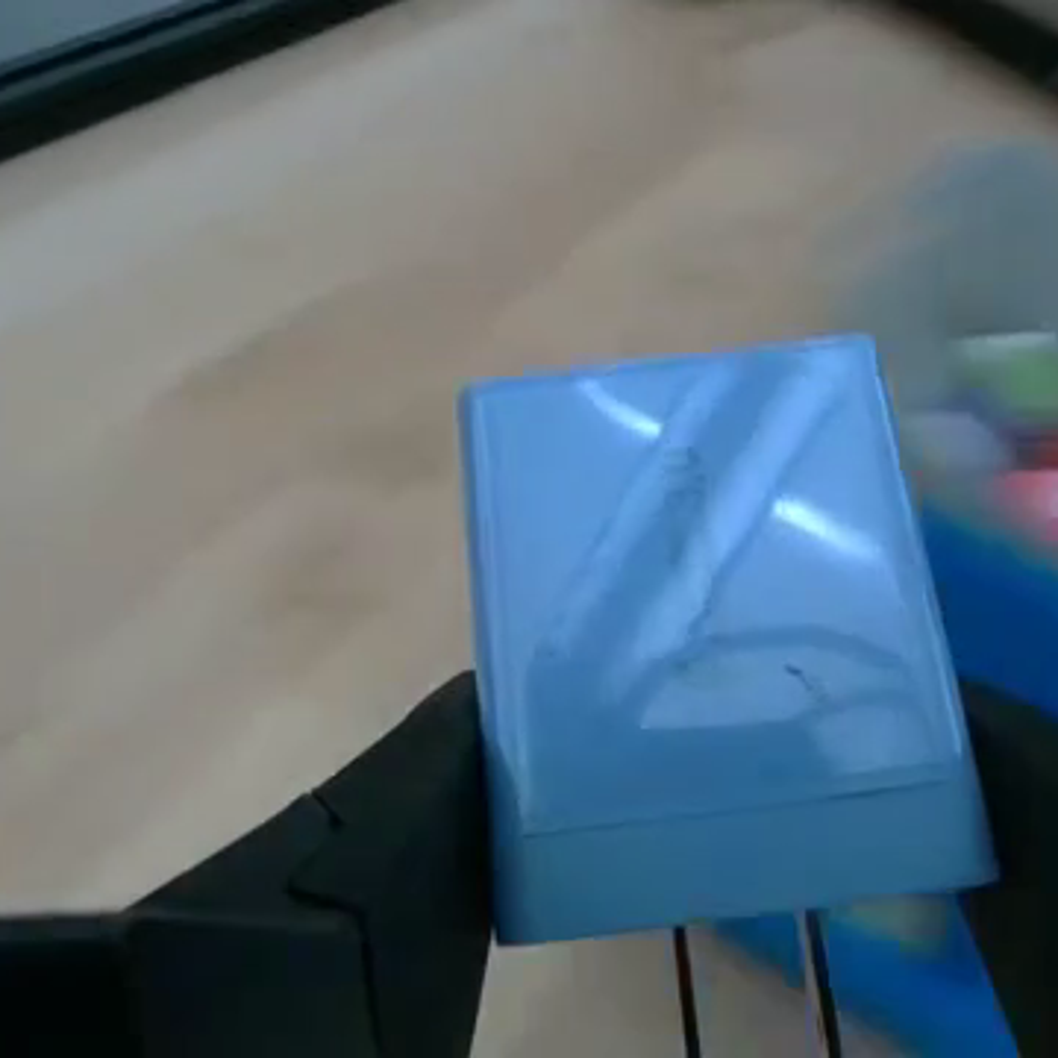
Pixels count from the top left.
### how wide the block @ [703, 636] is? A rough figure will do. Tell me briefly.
Width-wise, the block @ [703, 636] comes in at 4cm.

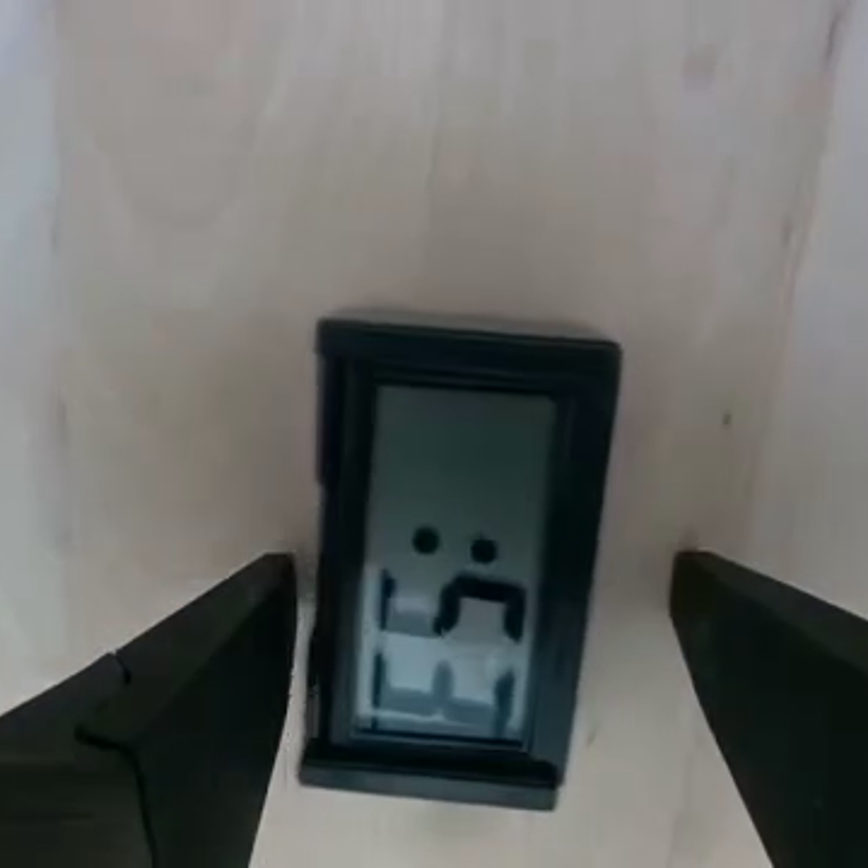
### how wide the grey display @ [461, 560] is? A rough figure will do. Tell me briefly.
Width-wise, the grey display @ [461, 560] comes in at 3cm.

